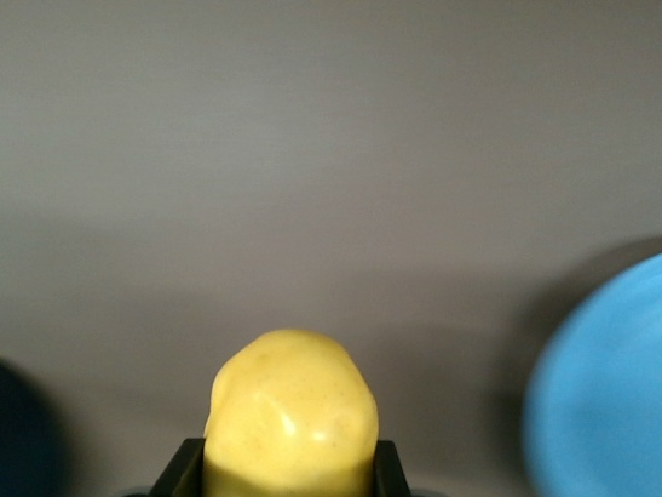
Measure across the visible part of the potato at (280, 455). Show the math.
Actual span ~ 5.3 cm
Edge pixels: (203, 455), (374, 455)
Span in the image = 374 - 203 = 171 px
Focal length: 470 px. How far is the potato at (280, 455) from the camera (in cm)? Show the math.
Distance = focal length * actual span / span in the image = 470 * 5.3 / 171 = 14.6 cm
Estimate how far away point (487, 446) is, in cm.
28.9
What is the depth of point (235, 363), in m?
0.153
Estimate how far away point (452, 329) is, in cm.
28.1
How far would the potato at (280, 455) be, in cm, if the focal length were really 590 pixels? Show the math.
Distance = focal length * actual span / span in the image = 590 * 5.3 / 171 = 18.3 cm
